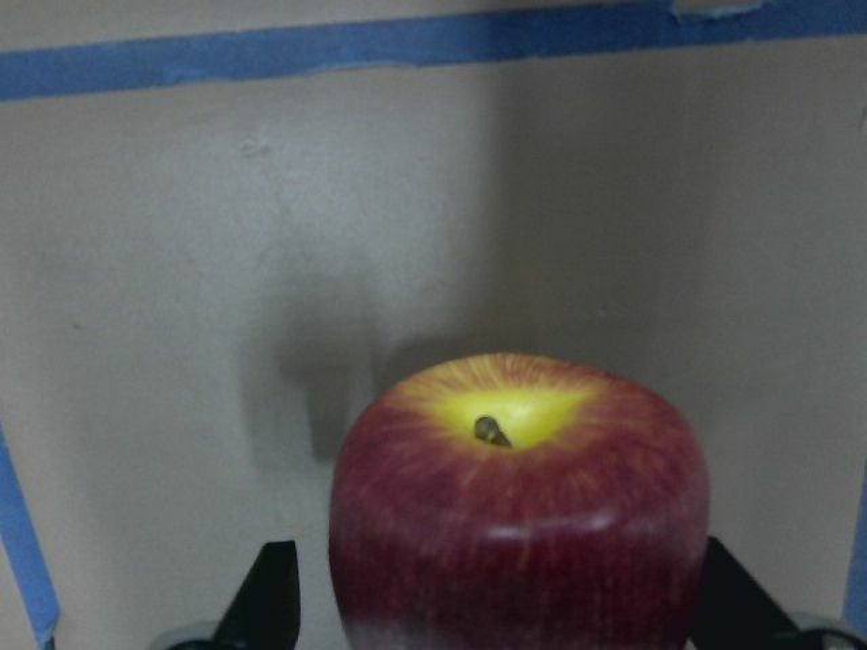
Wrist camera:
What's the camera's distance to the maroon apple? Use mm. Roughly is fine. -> Approx. 105 millimeters
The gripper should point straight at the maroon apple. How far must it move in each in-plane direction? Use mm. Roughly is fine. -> 2 millimeters to the right; 36 millimeters up
